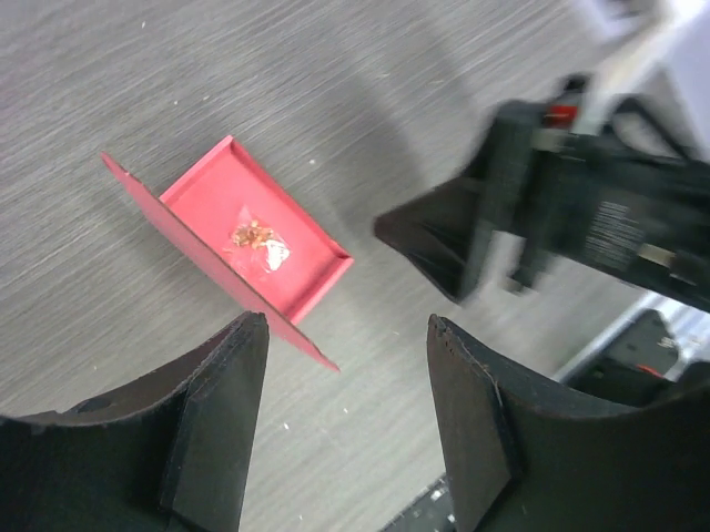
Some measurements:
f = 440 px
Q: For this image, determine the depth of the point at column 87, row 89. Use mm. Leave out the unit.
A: 299
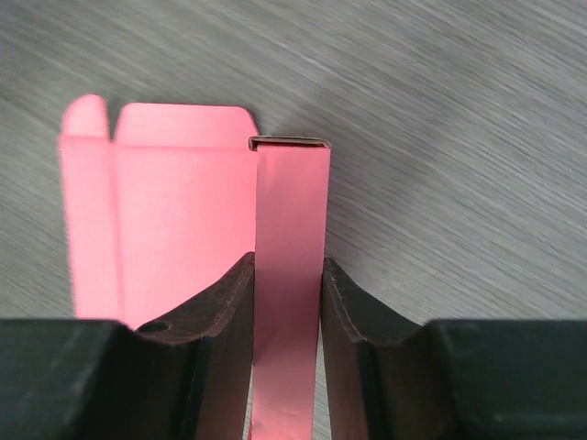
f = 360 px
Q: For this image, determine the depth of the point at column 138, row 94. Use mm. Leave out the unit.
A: 197
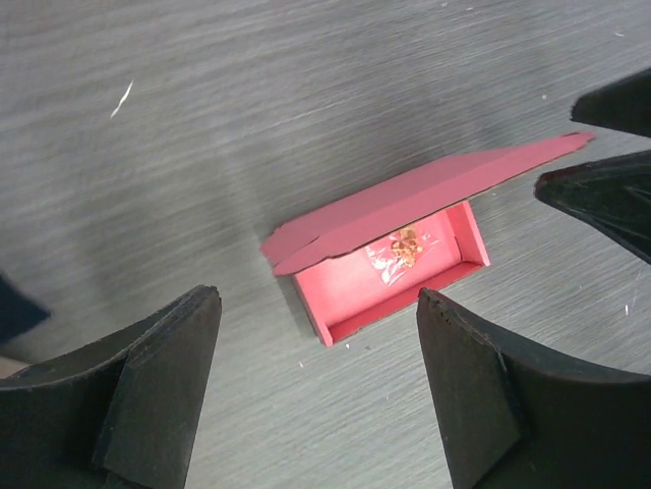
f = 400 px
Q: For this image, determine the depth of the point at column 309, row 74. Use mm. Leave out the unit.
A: 269
